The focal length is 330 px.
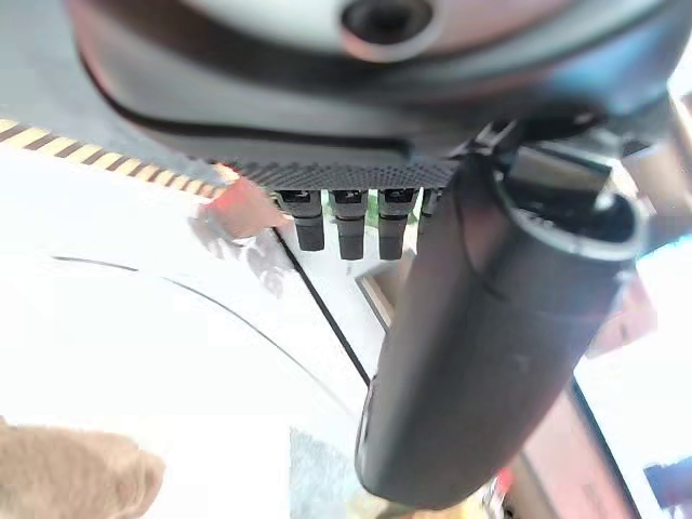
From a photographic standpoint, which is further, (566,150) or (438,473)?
(438,473)

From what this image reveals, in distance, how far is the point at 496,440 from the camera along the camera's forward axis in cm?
7.0

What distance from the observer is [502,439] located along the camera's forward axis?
0.07 metres

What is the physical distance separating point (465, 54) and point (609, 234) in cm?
3.5

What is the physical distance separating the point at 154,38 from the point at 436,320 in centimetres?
6.3

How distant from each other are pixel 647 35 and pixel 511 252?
0.106ft

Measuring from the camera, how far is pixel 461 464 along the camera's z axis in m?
0.07

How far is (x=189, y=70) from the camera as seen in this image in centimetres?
4.8

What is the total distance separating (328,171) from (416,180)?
0.071ft

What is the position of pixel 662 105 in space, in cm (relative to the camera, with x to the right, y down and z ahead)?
(4.5, -2.5, 4.8)

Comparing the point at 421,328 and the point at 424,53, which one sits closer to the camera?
the point at 424,53

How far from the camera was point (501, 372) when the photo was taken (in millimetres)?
62

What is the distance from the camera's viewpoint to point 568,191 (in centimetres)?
5.3

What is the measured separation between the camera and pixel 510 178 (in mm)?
53

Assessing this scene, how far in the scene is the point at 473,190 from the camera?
0.06m

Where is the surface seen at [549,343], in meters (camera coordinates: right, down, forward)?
(0.033, 0.012, 0.057)

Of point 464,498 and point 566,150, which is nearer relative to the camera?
point 566,150

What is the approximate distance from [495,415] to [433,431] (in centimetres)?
1.5

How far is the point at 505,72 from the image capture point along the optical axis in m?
0.05

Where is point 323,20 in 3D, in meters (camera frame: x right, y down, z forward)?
(-0.005, -0.033, 0.043)

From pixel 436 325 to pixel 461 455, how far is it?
0.109 feet
